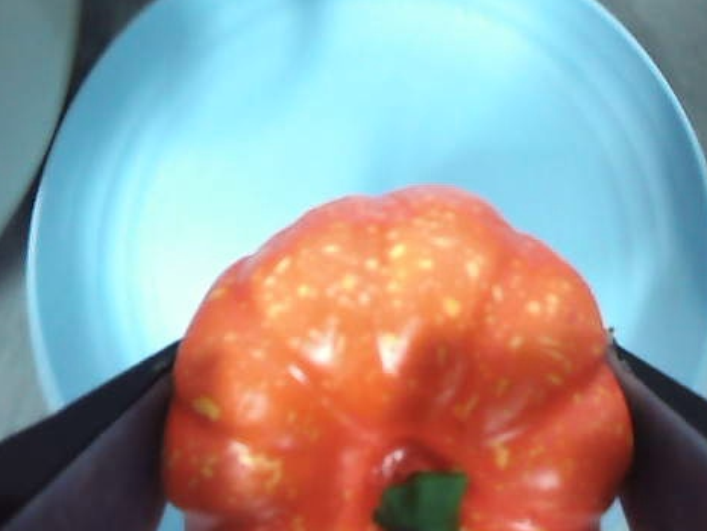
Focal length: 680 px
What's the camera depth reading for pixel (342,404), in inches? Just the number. 3.8
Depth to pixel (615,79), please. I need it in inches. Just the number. 8.0
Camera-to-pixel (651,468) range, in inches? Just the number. 4.1
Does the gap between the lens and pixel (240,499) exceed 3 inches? Yes.
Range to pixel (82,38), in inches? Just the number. 9.1
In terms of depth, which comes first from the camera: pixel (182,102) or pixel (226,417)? pixel (226,417)
